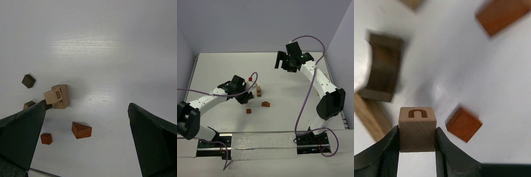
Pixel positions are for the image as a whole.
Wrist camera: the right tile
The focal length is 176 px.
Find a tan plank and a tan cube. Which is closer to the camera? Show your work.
Tan plank: pixel (369, 117), depth ≈ 17.1 cm
Tan cube: pixel (417, 125), depth ≈ 13.5 cm
Comparison: 13.5 < 17.1
Closer: tan cube
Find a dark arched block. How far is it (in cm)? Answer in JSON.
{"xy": [383, 67], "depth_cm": 16.9}
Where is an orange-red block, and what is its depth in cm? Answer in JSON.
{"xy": [503, 13], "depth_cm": 15.7}
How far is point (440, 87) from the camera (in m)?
0.195
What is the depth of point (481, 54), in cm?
18.5
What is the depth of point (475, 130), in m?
0.200
